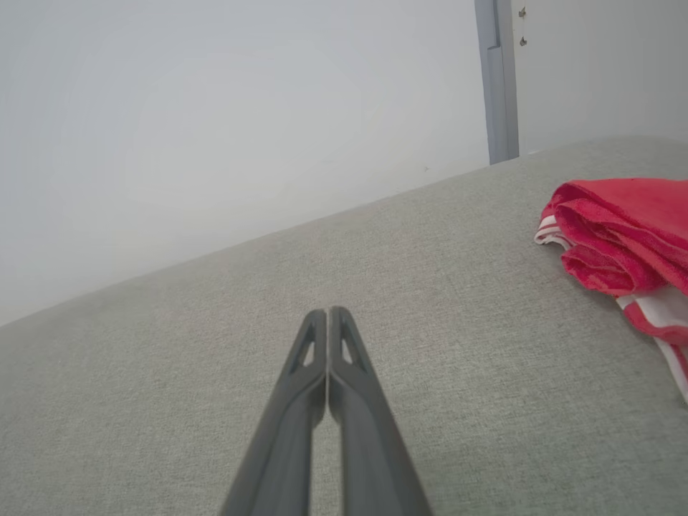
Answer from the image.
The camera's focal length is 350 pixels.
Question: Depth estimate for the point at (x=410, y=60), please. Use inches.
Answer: Looks like 21 inches.

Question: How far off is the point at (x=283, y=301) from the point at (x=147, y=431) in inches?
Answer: Roughly 6 inches in a straight line.

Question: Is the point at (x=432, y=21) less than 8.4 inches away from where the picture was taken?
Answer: no

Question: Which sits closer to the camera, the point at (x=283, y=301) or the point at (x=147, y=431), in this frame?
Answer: Going with the point at (x=147, y=431).

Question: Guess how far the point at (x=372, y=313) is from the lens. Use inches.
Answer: That's 11 inches.

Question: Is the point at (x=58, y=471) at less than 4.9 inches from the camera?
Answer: no

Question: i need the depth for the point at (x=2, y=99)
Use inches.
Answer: It's about 20 inches away.

